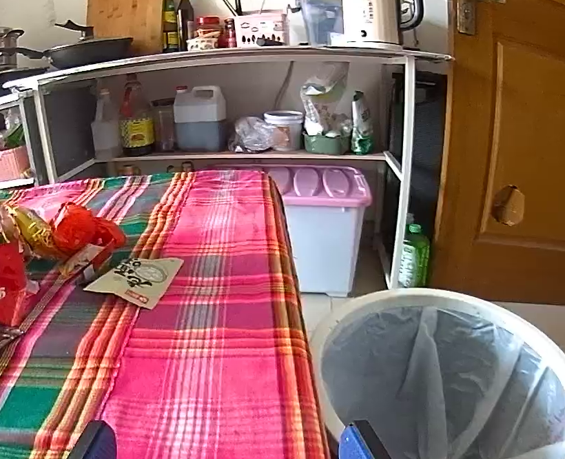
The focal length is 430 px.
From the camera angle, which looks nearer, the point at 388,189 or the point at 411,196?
the point at 411,196

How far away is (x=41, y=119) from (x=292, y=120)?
75.3 centimetres

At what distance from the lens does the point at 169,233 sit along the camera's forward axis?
1.366 ft

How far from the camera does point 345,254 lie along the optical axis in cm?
118.5

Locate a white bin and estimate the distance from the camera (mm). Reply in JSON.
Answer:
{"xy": [435, 301], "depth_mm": 390}

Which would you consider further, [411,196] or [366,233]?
[366,233]

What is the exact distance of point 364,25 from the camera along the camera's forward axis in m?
0.930

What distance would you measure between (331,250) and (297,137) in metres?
0.397

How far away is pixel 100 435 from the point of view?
0.093 meters

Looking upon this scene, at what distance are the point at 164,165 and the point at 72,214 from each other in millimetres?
1188

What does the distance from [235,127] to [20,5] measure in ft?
3.462

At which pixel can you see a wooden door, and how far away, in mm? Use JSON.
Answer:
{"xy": [552, 87], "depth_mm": 997}

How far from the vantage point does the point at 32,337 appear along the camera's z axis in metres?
0.250

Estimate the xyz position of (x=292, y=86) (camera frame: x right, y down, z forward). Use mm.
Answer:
(45, -501, 1425)

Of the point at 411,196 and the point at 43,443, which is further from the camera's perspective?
the point at 411,196

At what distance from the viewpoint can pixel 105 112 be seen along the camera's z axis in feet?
4.266

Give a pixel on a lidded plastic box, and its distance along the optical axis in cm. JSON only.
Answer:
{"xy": [324, 232], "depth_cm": 116.1}

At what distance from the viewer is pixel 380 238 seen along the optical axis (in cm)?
148.5

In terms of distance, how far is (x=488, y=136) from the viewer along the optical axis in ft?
3.526

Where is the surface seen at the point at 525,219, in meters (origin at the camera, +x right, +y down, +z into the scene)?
(0.741, -0.069, 1.149)
